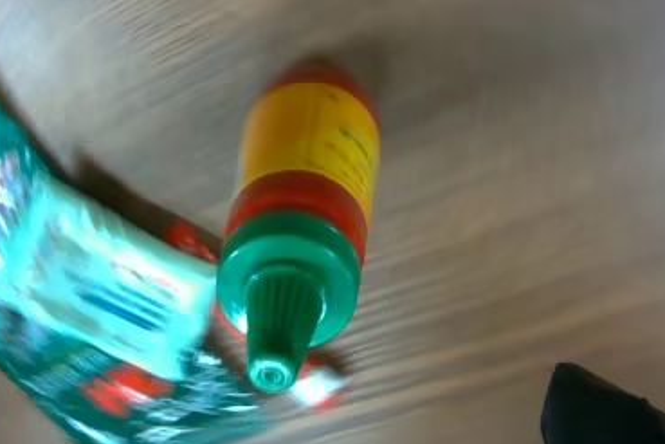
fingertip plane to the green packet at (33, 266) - 19 centimetres
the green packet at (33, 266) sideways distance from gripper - left: 12 centimetres
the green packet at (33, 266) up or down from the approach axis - down
